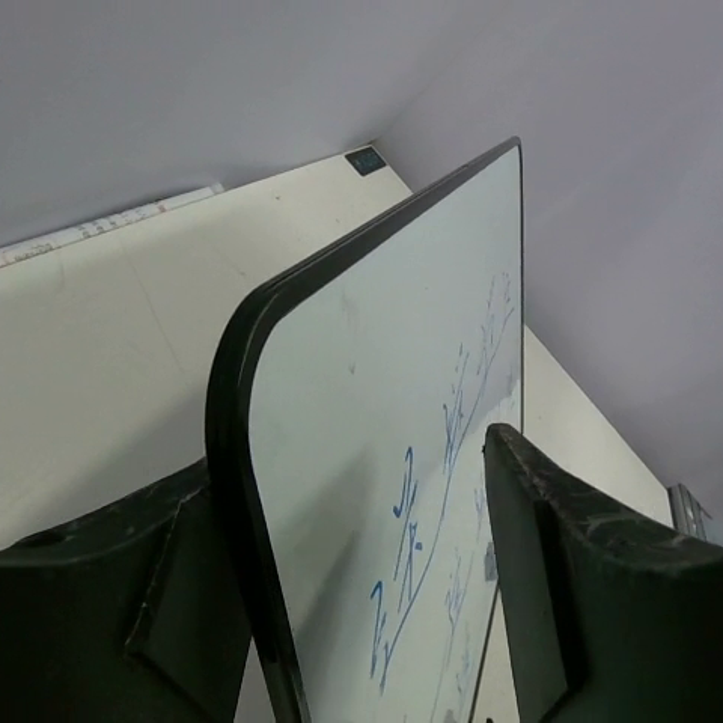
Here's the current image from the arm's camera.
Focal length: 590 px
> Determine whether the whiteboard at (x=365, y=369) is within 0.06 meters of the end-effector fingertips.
Yes
